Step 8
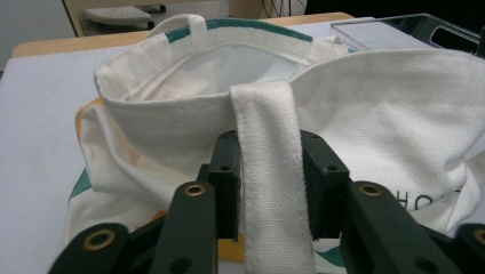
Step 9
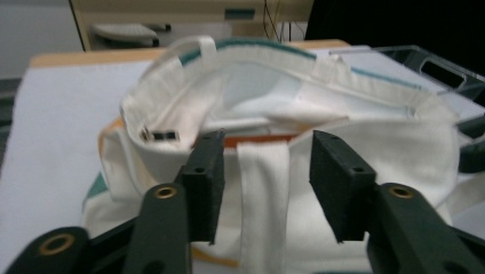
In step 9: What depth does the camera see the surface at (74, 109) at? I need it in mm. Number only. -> 333
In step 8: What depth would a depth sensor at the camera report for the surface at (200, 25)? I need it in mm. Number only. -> 238
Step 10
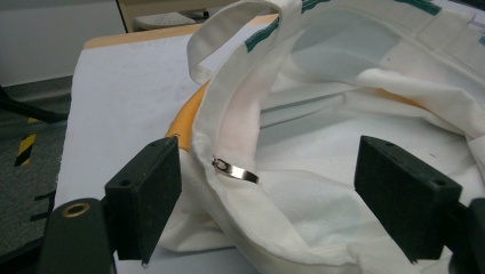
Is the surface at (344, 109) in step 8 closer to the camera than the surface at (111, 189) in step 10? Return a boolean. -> false
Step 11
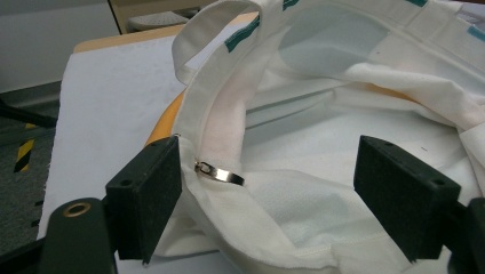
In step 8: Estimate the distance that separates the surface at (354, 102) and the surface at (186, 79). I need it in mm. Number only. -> 156
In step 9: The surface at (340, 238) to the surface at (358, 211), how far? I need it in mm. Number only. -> 11
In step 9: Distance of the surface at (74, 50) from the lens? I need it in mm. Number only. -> 1242
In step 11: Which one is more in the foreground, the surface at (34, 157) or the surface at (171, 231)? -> surface at (171, 231)
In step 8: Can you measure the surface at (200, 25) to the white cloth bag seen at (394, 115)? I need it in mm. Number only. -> 186
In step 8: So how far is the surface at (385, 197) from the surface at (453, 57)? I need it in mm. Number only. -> 112
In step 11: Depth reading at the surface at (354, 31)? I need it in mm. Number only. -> 236
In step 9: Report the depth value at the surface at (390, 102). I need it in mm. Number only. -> 301
